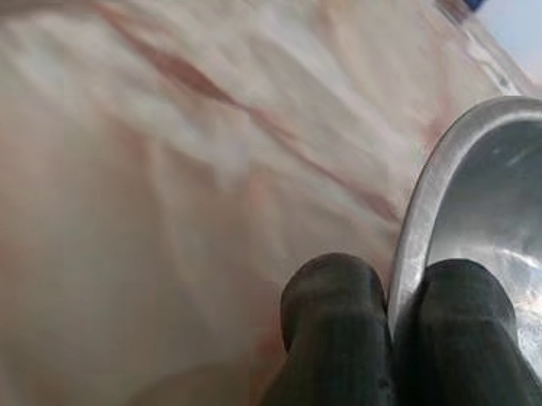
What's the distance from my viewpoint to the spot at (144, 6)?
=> 201 millimeters
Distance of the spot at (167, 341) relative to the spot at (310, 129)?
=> 122 millimeters
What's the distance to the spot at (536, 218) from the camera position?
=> 177 millimeters
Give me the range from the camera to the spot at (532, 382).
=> 64 millimeters
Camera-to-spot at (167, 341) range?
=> 123 millimeters
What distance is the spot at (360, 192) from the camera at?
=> 220 millimeters
